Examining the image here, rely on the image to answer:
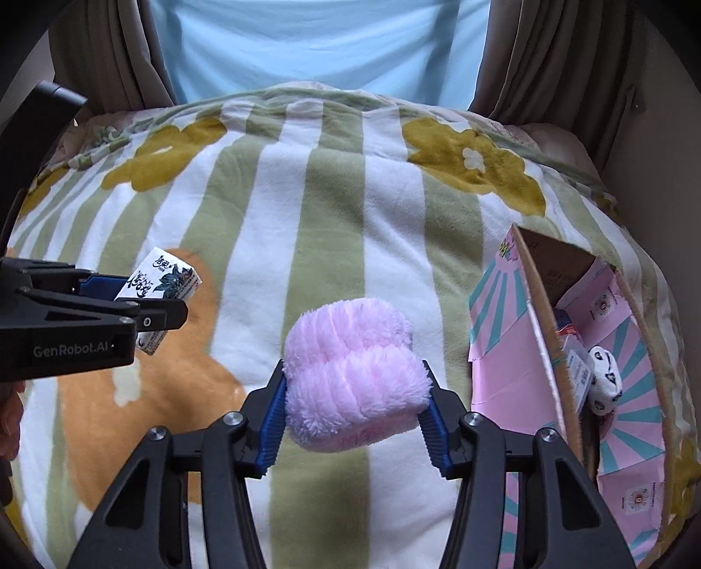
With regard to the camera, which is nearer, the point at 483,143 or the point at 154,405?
the point at 154,405

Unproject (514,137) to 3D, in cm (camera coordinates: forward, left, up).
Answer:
(51.4, -43.2, 42.8)

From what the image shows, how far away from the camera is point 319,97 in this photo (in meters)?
0.44

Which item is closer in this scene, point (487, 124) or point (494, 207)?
point (494, 207)

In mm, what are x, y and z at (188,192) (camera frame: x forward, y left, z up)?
(295, 219, 145)

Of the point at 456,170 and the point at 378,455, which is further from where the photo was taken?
the point at 456,170

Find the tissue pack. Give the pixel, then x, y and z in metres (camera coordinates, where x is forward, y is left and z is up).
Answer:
(164, 280), at (0.140, 0.117, 0.012)

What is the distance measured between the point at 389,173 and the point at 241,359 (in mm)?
263

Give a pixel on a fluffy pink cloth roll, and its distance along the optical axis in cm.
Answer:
[353, 385], 8.4 cm

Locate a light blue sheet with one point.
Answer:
(329,44)

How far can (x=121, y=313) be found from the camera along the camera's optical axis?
8.9cm

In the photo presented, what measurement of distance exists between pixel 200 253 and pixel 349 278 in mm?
165

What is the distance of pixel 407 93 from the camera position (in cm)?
70.4

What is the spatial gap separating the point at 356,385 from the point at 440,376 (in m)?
0.16

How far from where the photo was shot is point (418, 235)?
11.41 inches

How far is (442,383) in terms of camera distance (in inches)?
8.39

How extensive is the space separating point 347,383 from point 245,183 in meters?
0.31

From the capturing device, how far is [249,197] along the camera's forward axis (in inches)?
11.68

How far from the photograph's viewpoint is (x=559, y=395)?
105 millimetres

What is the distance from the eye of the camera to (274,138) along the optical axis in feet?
1.28
